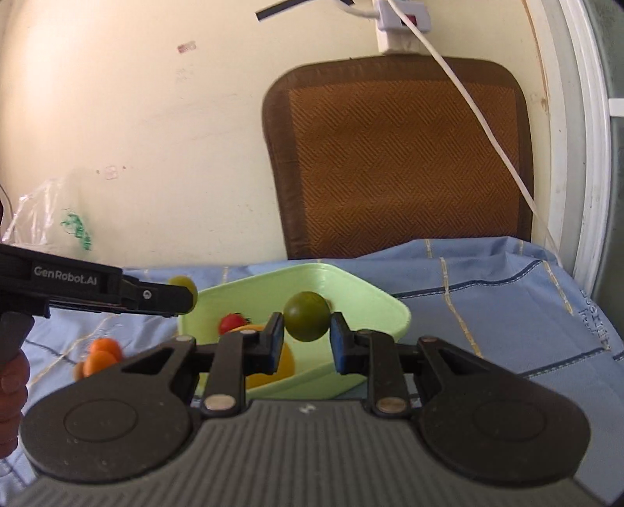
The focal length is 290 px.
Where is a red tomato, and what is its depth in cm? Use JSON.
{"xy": [234, 317], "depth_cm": 28.8}
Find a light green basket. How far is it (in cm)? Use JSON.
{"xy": [367, 307], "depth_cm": 26.9}
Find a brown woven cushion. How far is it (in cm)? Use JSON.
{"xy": [382, 157], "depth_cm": 35.8}
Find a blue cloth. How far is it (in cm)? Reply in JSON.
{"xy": [521, 309], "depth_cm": 25.9}
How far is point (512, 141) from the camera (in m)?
0.318
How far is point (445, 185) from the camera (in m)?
0.357
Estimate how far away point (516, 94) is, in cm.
29.2
